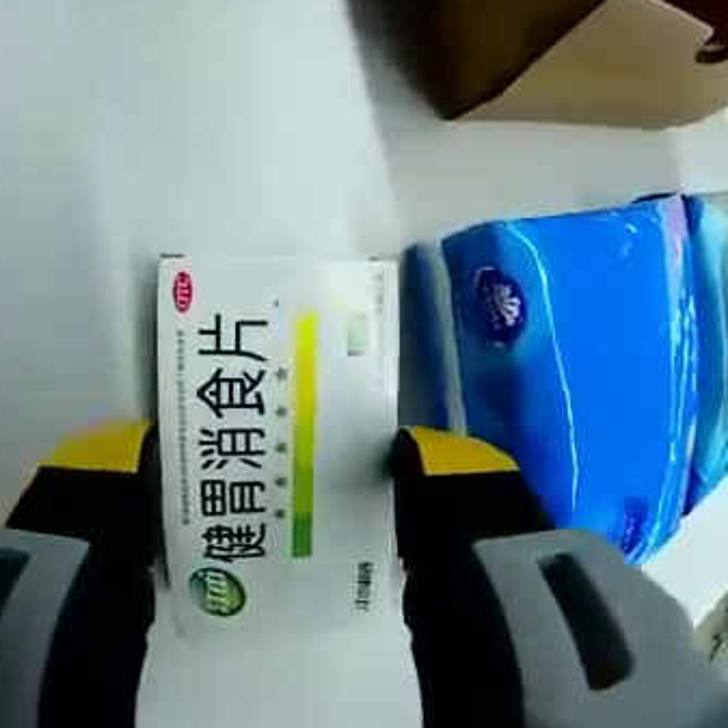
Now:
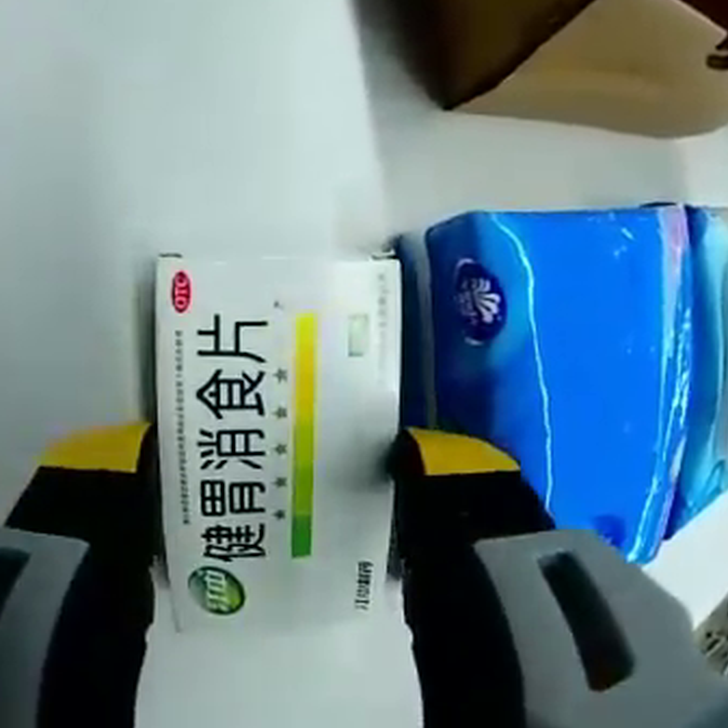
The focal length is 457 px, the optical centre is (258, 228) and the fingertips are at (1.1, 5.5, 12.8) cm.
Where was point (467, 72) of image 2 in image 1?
[469, 82]
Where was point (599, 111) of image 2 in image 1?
[596, 110]
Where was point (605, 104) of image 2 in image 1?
[600, 102]
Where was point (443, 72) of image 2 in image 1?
[446, 82]
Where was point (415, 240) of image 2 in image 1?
[432, 249]
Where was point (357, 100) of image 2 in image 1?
[358, 109]
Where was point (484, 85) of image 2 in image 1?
[487, 94]
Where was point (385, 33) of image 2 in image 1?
[383, 43]
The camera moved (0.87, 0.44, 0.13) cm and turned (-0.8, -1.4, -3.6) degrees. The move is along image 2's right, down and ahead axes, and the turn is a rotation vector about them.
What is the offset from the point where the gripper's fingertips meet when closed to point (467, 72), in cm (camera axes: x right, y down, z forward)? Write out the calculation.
In image 1: (469, 82)
Lens distortion: significant, but it mostly cancels in the depth
Corrected for the turn = (469, 82) rotated by (0.8, 1.4, 3.6) degrees = (493, 87)
Disparity in x = 493 − 467 = 26 px
Pixels from centre = 493 − 258 = 235 px
Depth = (focal length × move right − pixels from centre × move ahead) ÷ disparity = (457 × 0.87 − 235 × 0.13) ÷ 26 = (397.59 − 30.55) ÷ 26 = 367.04 ÷ 26 = 14.1 cm
Right of the camera ≈ 7.3 cm
Down from the camera ≈ -5.5 cm
From the fingertips = (right, down, depth) − fingertips = (7.3, -5.5, 14.1) − (1.1, 5.5, 12.8) = (6.2, -11.0, 1.3) cm
Between the fingers? no
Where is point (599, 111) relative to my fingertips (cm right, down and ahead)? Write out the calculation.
In image 1: (596, 110)
Lens distortion: too large to triangulate
Depth by eye ≈ 14.7 cm
Right of the camera ≈ 14.3 cm
Down from the camera ≈ -4.9 cm
From the fingertips = (right, down, depth) − fingertips = (14.3, -4.9, 14.7) − (1.1, 5.5, 12.8) = (13.2, -10.4, 1.9) cm
Between the fingers? no
